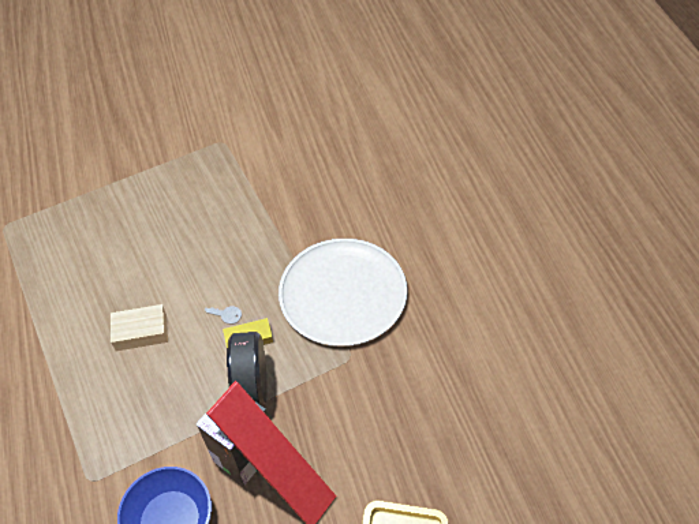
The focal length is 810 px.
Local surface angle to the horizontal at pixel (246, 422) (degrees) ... 49
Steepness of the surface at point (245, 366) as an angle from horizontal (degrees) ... 23
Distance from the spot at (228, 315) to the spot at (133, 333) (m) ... 0.117
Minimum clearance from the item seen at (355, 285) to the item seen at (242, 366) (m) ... 0.050
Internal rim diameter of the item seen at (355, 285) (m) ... 0.153
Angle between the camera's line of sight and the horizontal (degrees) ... 54
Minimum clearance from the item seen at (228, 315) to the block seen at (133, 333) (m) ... 0.049
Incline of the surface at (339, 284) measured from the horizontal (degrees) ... 0
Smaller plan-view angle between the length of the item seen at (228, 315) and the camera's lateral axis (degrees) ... 17
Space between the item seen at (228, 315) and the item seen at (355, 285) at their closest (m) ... 0.050
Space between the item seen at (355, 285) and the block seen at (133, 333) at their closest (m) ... 0.143
